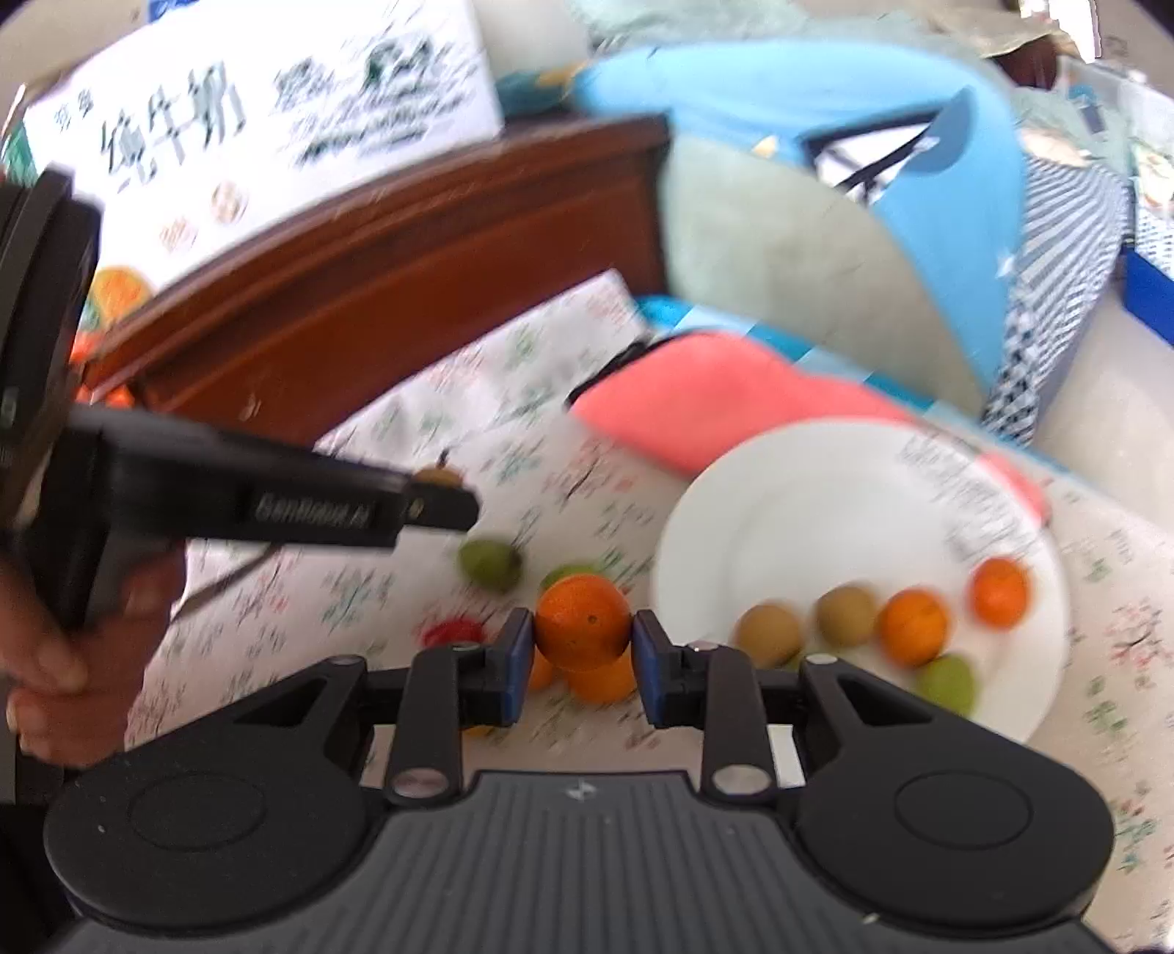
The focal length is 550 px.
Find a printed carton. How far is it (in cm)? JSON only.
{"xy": [279, 125], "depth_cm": 27.9}
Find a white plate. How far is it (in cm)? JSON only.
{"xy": [822, 514], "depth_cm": 25.8}
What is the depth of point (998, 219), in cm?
22.9
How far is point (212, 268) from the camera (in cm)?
27.9
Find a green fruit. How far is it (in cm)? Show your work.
Location: (490, 563)
Edge pixels: (457, 562), (523, 569)
Size in the image = √((523 - 457)² + (569 - 562)²) = 66 px
Real size ≈ 3.4 cm
Depth = focal length · real size / size in the image = 550 · 3.4 / 66 = 28.3 cm
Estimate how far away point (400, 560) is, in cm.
30.5
